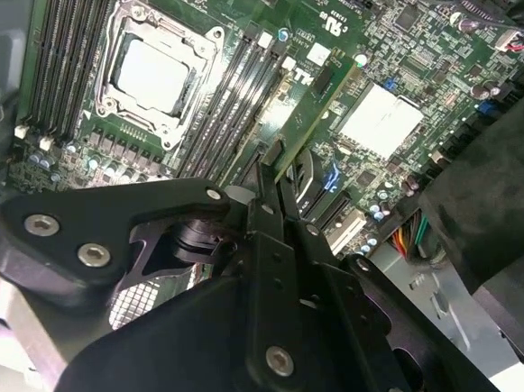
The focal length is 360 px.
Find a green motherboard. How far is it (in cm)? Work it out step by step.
Position in the image: (363, 78)
Edges: (26, 56), (449, 136)
Size in pixels = sqrt((449 - 26)^2 + (136 - 56)^2) = 430 px
True size ≈ 31.9 cm
Distance = focal length * true size / size in pixels = 360 * 31.9 / 430 = 26.7 cm
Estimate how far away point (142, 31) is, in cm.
23.7
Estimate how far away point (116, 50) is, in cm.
24.6
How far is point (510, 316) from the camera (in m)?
0.18
